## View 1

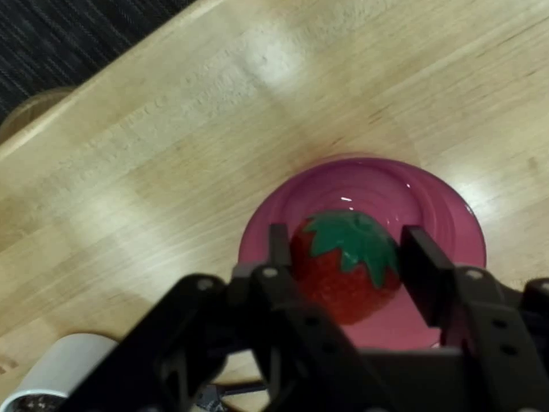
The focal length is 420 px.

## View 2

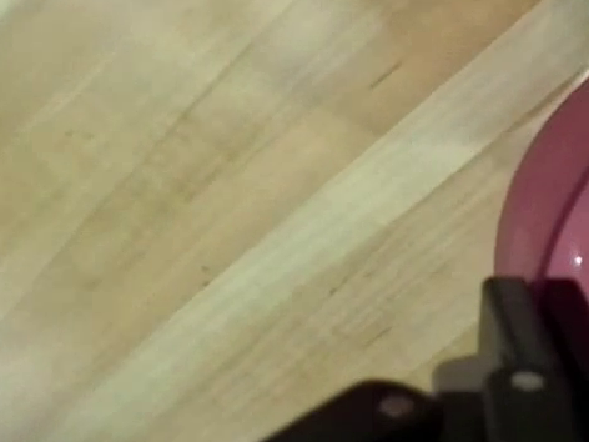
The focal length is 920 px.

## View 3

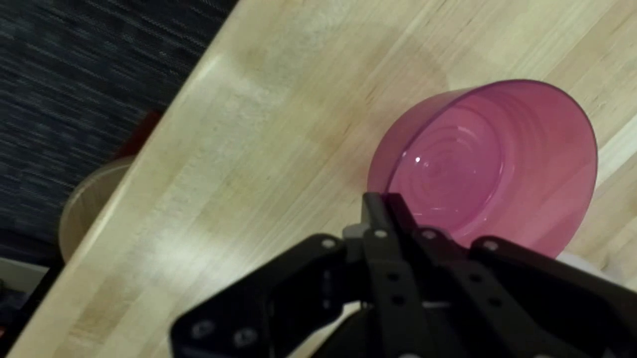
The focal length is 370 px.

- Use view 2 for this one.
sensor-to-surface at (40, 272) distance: 32 cm
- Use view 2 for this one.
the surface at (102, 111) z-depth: 29 cm
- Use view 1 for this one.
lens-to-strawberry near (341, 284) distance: 15 cm
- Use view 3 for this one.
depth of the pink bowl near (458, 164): 23 cm
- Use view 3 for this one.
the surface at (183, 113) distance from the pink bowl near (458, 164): 17 cm
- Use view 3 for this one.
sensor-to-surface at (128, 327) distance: 28 cm
